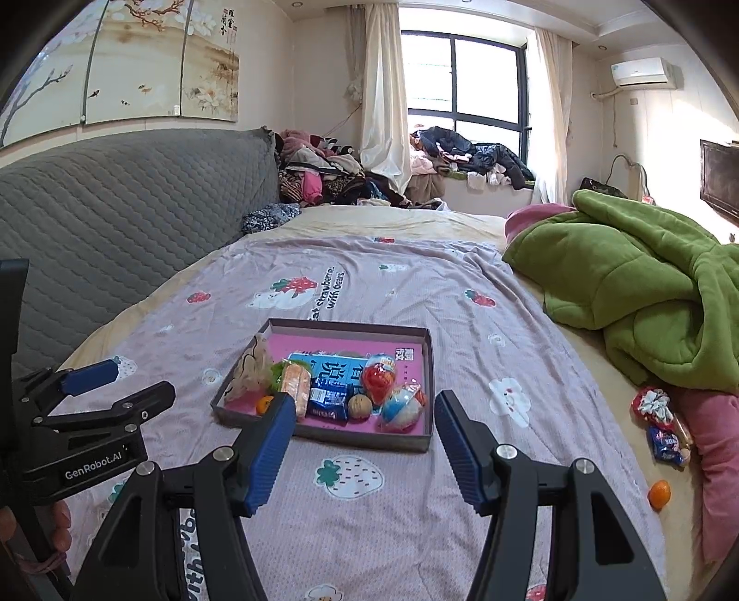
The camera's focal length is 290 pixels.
**Question:** what's the real distance point [171, 519] to point [344, 170]
**Answer:** 218.0 centimeters

**Question:** Judging by depth only, is point [526, 122] nearer to the viewer than point [208, 449]? Return a boolean.
**Answer:** false

**Question:** Estimate depth: point [190, 375].
**Answer:** 41.3 centimeters

**Question:** What depth would a depth sensor at the camera report for point [304, 445]?
**Answer:** 32.4 centimeters

